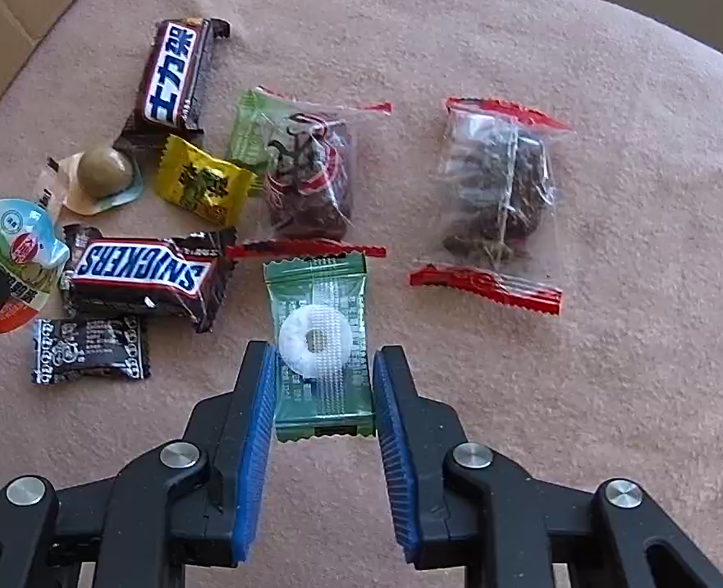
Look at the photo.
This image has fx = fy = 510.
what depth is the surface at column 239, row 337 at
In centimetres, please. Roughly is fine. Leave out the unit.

18

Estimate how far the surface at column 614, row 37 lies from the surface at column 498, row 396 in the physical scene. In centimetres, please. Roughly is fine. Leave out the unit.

18

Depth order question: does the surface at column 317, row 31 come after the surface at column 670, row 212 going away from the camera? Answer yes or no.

Yes.

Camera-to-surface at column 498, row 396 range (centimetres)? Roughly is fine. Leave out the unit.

17

